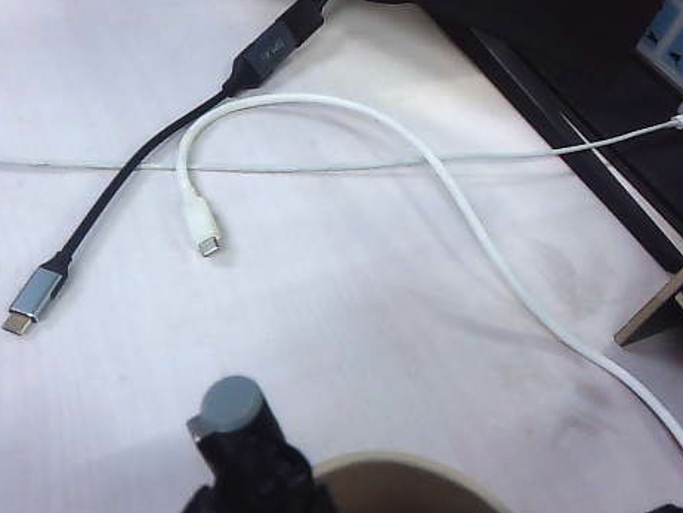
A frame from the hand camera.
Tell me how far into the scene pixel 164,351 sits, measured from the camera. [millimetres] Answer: Close to 261 mm.
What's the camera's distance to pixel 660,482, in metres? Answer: The camera is 0.277 m from pixel 660,482.
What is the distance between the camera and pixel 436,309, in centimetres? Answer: Approximately 30.6 cm.
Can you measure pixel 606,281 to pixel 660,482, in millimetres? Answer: About 103 mm.
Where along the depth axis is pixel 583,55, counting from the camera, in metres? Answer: Looks like 0.360 m.
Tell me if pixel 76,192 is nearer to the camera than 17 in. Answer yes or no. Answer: Yes.
